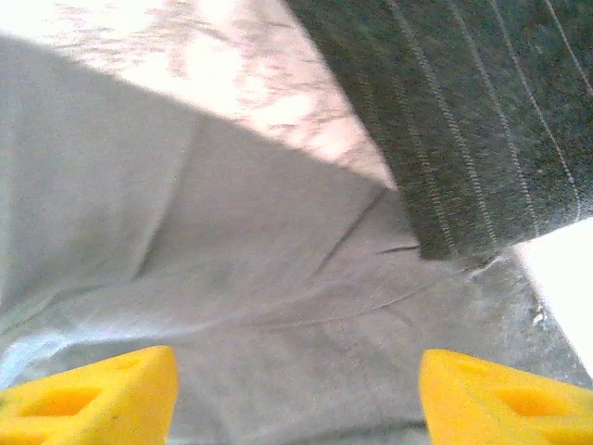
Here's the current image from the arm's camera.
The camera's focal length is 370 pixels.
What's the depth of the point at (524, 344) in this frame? 14.3 centimetres
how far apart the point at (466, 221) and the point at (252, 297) 10.9 centimetres
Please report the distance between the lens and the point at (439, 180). 10.6 centimetres
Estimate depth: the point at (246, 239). 17.2 centimetres
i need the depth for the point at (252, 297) 18.0 centimetres
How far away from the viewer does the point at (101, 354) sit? 23.2 centimetres
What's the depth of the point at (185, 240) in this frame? 18.4 centimetres
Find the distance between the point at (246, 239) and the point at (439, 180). 9.5 centimetres
